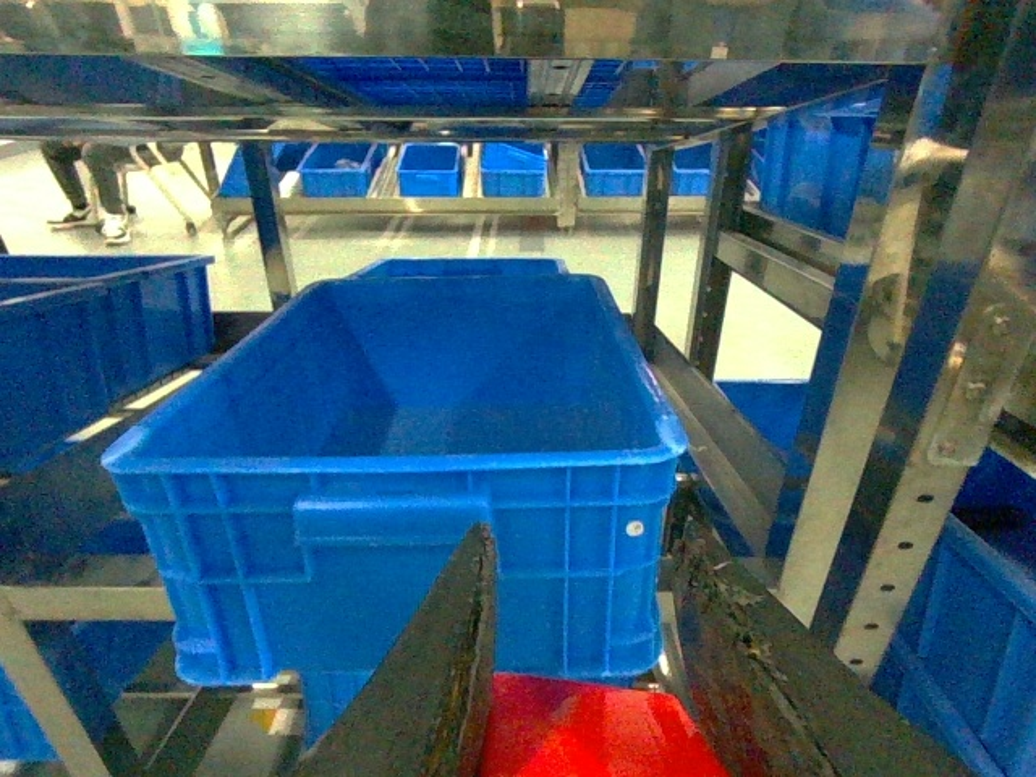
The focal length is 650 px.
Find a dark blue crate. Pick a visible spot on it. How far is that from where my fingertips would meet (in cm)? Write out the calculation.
Where the fingertips would meet: at (585, 552), depth ≈ 10.1 cm
Dark blue crate: at (407, 439), depth ≈ 72.2 cm
Forward = object depth − fingertip depth = 72.2 − 10.1 = 62.1 cm
Right of the fingertips ≈ -14.2 cm
Down from the fingertips ≈ 1.5 cm
Straight-line distance = √(forward² + right² + down²) = √(62.1² + (-14.2)² + 1.5²) = 63.7 cm
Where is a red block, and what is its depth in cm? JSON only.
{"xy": [591, 730], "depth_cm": 7.8}
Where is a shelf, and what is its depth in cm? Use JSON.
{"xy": [842, 439], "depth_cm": 44.6}
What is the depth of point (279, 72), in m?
0.506
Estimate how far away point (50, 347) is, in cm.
75.6
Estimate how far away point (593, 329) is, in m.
0.703
